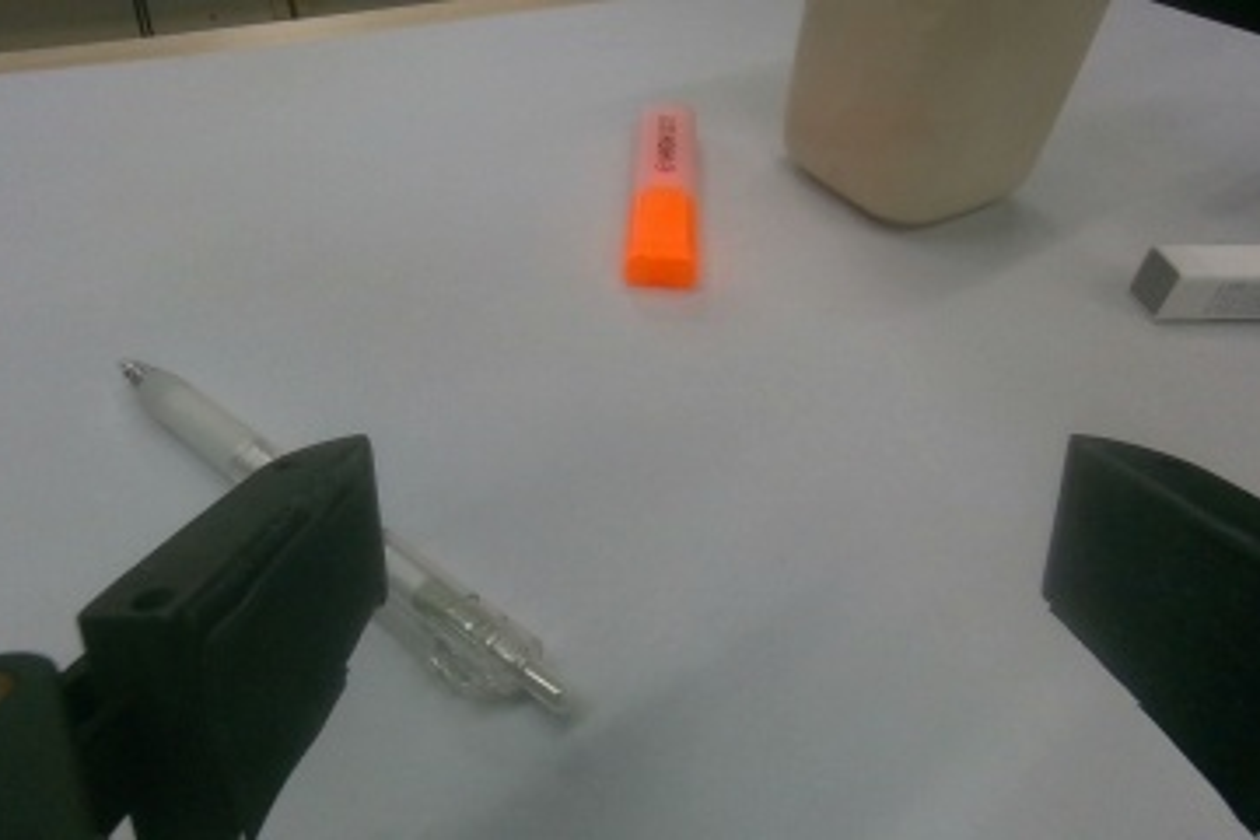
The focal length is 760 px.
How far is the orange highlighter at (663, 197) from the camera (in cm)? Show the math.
True span: about 2.1 cm
Edges: (635, 197), (694, 197)
Apparent span = 694 - 635 = 59 px
Distance from the camera = focal length * true span / apparent span = 760 * 2.1 / 59 = 27.1 cm
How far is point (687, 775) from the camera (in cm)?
14.0
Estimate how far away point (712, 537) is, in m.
0.179
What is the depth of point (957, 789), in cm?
14.1
